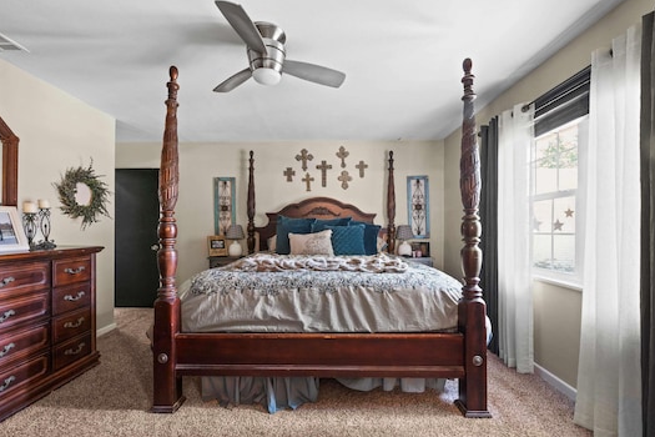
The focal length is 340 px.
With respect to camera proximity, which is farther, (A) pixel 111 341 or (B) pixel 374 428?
(A) pixel 111 341

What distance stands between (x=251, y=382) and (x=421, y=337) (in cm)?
111

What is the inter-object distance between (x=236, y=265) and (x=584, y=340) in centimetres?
236

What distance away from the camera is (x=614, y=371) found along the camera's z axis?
173 centimetres

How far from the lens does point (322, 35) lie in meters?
2.19

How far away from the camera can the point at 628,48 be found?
5.76 feet

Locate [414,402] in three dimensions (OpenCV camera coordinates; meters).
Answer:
(0.56, 1.19, 2.13)

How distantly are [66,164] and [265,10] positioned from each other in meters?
2.43

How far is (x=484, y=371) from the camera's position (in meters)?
1.97

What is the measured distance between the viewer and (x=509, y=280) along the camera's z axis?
2.73 m

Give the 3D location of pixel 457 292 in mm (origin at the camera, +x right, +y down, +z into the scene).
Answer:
(822, 476, 2142)

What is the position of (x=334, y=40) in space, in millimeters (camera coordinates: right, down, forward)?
(45, -1147, 2250)

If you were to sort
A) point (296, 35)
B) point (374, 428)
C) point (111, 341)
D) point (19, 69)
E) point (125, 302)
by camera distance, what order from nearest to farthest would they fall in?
point (374, 428)
point (296, 35)
point (19, 69)
point (111, 341)
point (125, 302)

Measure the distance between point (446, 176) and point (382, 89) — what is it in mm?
2044

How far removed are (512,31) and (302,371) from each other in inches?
95.8

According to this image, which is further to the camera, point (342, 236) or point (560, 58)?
point (342, 236)

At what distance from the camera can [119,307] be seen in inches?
181

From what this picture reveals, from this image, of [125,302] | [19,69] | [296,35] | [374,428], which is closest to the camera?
[374,428]

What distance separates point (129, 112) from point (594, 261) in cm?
408

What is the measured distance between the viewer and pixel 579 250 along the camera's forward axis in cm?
229

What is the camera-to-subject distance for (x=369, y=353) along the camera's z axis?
6.50ft

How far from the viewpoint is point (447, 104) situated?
3.38 m
